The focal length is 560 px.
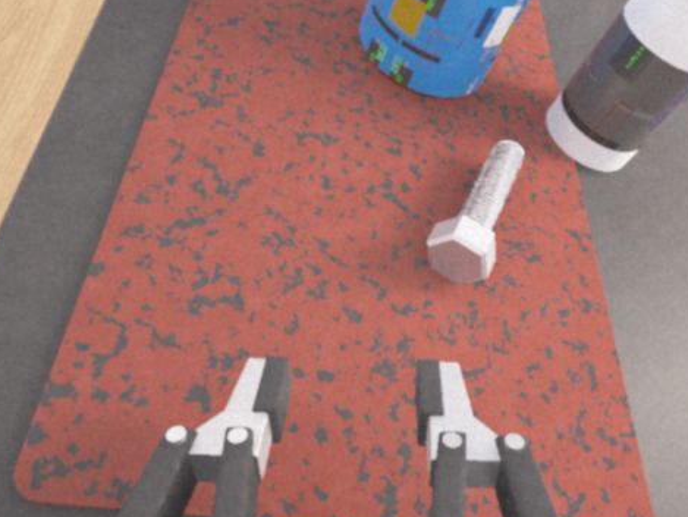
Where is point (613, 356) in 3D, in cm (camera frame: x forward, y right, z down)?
(23.6, 11.8, 4.2)

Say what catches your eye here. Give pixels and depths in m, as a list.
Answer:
- bottle [660, 49]: 0.249 m
- bolt [468, 238]: 0.216 m

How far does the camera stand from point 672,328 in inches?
10.19

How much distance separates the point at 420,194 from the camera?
258mm

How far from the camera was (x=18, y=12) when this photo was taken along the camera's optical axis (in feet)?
4.630

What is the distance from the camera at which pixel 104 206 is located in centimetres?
21.4

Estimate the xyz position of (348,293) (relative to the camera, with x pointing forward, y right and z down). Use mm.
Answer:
(218, 2, 13)

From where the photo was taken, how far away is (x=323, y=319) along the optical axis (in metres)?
0.209

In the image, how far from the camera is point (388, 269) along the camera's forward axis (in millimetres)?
230

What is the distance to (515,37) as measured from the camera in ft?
1.171

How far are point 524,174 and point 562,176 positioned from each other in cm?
2.4

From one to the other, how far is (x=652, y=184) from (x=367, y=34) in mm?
183

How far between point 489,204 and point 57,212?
0.167m

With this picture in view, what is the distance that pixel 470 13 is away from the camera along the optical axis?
254mm
